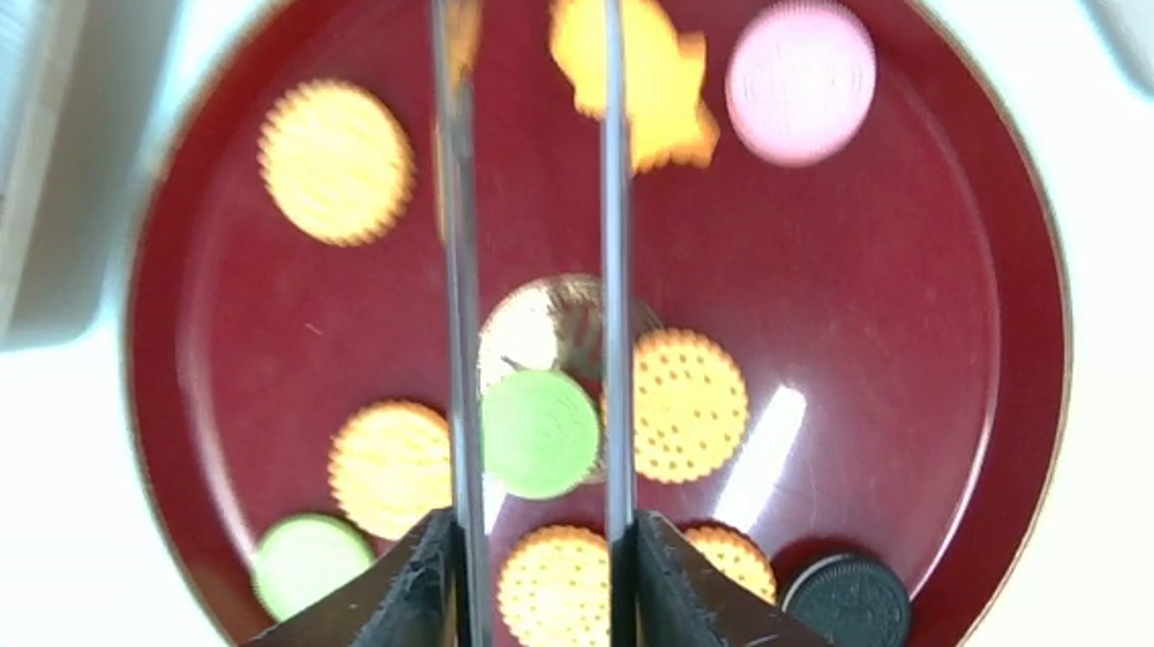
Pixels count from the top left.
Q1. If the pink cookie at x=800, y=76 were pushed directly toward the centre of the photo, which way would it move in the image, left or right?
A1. left

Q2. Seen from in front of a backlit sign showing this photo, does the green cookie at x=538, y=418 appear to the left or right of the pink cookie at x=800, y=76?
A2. left

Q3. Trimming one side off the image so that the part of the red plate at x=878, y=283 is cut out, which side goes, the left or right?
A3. right

